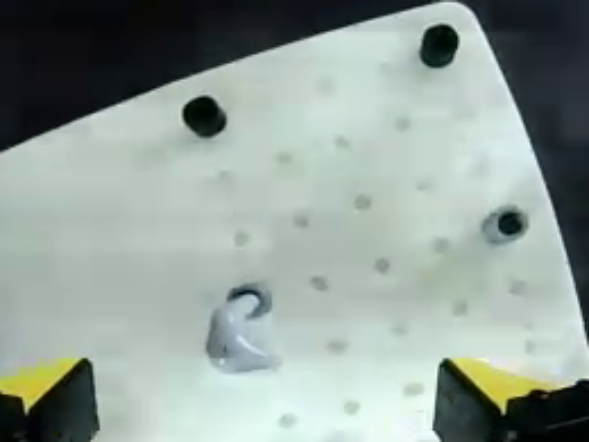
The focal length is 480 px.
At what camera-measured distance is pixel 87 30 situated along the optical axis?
0.178m

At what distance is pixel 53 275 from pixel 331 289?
3.92 inches

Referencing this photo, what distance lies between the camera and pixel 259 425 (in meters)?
0.142

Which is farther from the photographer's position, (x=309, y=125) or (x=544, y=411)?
(x=309, y=125)

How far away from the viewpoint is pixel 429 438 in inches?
5.31

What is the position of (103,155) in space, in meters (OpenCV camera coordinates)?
(-0.068, -0.023, 0.162)

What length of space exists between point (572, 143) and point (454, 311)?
72 mm

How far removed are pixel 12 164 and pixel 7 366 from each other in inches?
3.16

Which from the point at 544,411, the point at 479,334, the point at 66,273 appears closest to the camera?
the point at 544,411

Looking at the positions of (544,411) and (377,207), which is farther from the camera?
(377,207)

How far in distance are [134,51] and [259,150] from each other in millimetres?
70

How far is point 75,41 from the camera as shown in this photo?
17.8 cm

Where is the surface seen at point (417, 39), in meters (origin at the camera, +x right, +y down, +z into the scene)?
(0.042, -0.061, 0.151)

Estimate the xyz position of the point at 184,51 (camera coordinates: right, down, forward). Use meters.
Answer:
(-0.041, -0.064, 0.169)

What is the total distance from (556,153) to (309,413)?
11.8 cm

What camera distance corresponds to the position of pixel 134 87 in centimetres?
17.0

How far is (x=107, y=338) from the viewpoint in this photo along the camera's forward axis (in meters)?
0.153

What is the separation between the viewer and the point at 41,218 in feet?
0.531

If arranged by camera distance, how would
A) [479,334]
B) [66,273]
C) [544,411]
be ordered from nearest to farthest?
[544,411] < [479,334] < [66,273]

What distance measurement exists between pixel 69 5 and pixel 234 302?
15.4 cm

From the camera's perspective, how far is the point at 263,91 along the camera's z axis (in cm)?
15.6

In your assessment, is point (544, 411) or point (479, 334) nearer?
point (544, 411)

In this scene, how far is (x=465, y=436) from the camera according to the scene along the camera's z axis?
0.289ft
